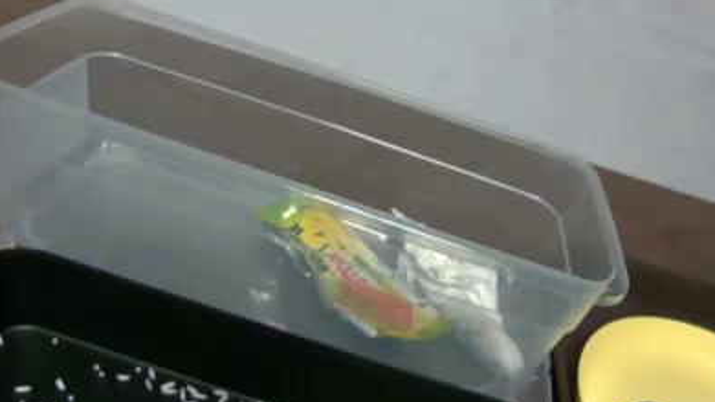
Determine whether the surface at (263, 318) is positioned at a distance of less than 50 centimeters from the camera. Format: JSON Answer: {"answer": true}
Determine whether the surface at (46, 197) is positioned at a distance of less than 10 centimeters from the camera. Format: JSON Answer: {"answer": false}
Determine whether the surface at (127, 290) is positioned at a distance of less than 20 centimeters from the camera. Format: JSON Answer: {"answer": false}
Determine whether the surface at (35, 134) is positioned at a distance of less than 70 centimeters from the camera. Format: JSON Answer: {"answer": true}
